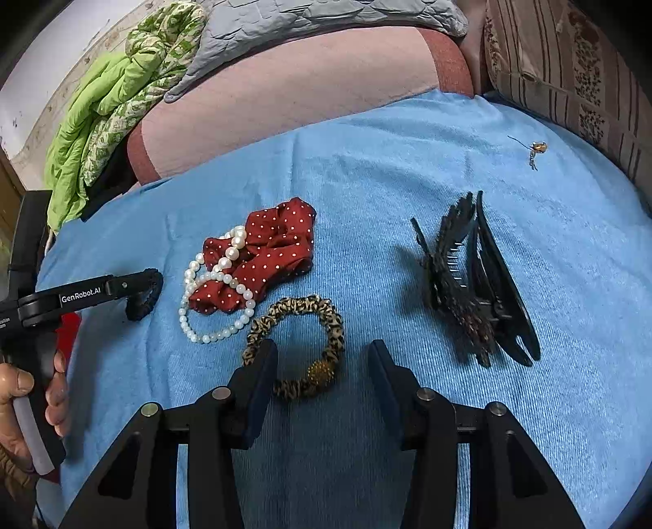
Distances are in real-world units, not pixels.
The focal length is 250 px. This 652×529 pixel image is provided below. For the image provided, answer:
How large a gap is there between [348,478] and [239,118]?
1.710ft

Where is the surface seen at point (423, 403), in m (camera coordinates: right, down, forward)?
(0.032, 0.038, 0.067)

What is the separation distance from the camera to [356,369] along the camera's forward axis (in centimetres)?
12.0

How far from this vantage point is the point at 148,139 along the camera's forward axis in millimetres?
382

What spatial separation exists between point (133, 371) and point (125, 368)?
14 mm

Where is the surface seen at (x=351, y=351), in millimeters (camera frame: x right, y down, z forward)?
(16, 37, 126)

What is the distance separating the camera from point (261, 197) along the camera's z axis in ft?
0.788

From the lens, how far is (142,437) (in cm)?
4.8

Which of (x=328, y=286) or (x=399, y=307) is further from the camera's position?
(x=328, y=286)

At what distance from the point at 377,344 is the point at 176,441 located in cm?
9.1

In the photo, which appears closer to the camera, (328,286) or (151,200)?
(328,286)

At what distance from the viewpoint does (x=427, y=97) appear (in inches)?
13.42

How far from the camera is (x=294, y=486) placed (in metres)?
0.088

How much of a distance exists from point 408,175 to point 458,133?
0.121 m

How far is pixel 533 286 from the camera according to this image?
0.109 m

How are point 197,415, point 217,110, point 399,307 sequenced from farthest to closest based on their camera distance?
point 217,110 → point 399,307 → point 197,415

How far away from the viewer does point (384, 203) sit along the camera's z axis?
185mm

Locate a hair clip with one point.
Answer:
[481, 285]

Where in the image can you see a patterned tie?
[301,342]
